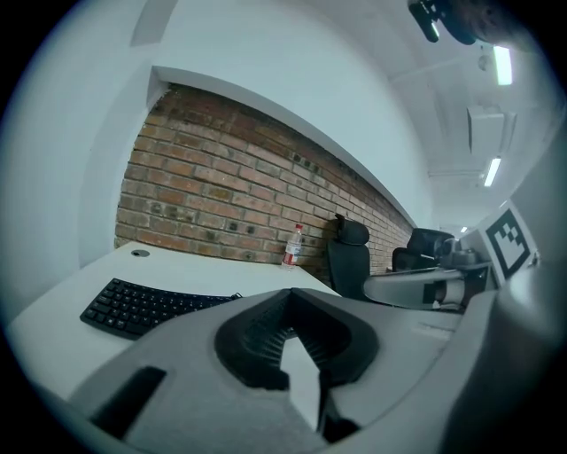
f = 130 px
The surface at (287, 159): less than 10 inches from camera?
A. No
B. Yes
A
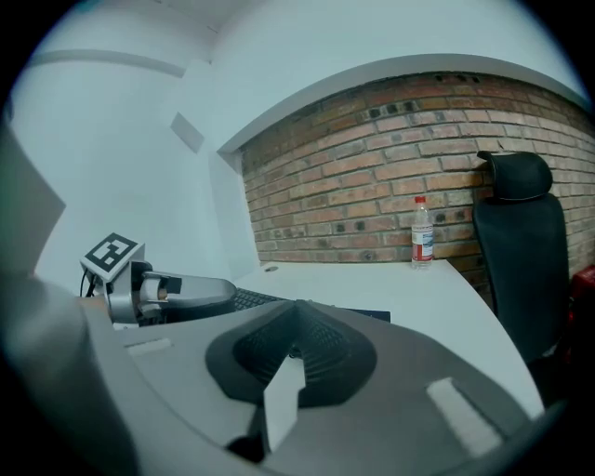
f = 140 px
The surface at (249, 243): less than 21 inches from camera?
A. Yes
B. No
B
